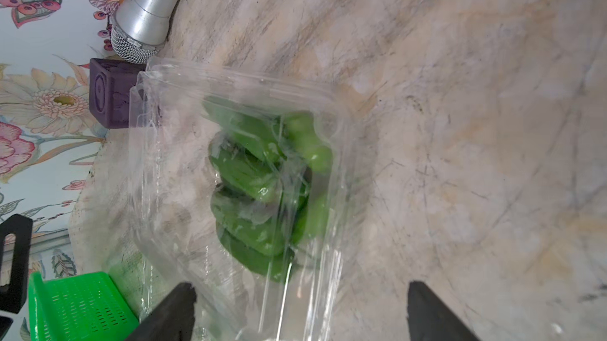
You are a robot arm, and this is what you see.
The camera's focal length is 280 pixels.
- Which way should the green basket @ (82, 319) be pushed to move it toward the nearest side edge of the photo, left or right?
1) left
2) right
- 1
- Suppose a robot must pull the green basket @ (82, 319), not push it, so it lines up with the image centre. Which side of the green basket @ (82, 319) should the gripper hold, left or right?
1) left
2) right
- 2
